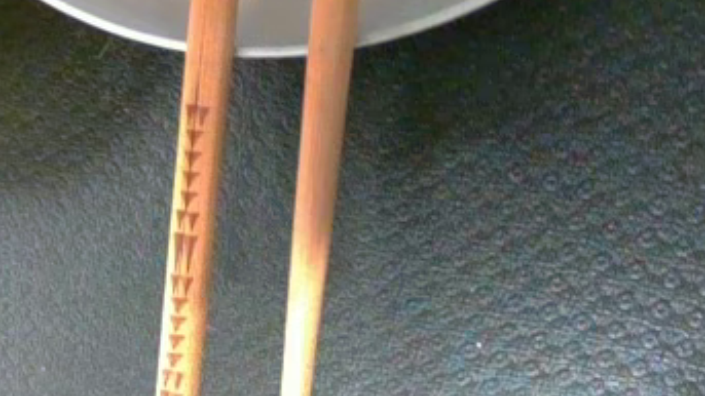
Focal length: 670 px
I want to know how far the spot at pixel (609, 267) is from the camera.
approx. 136 millimetres
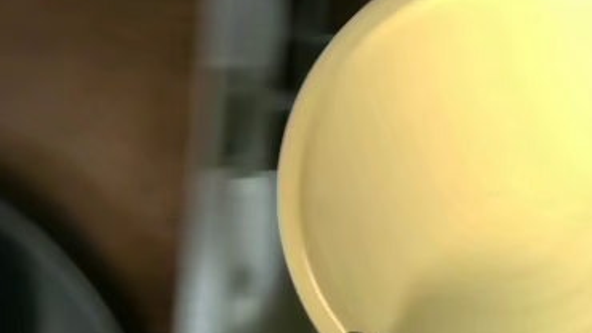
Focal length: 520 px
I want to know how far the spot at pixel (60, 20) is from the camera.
approx. 277 millimetres
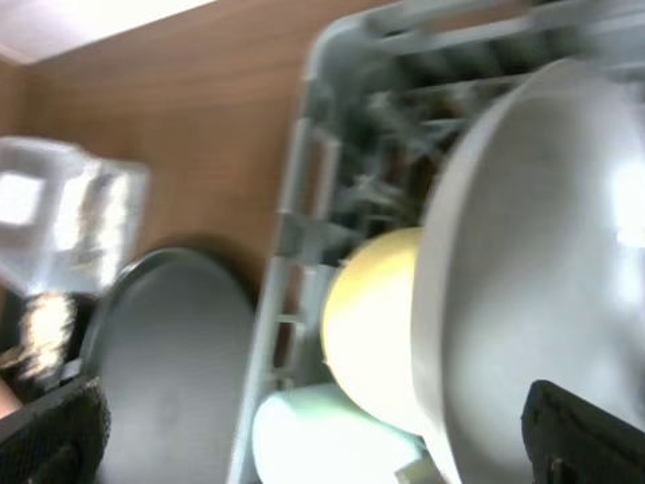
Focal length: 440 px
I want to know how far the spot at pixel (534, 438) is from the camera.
approx. 92 millimetres
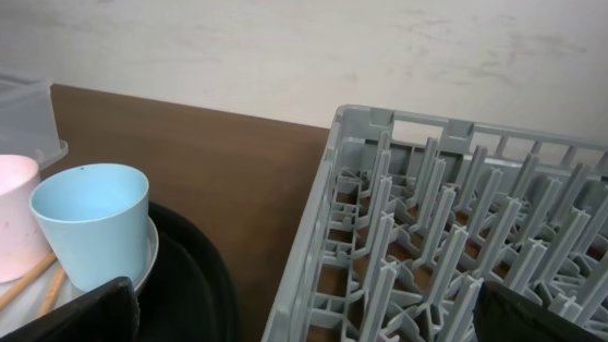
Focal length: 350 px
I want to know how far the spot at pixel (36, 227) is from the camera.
approx. 284 millimetres
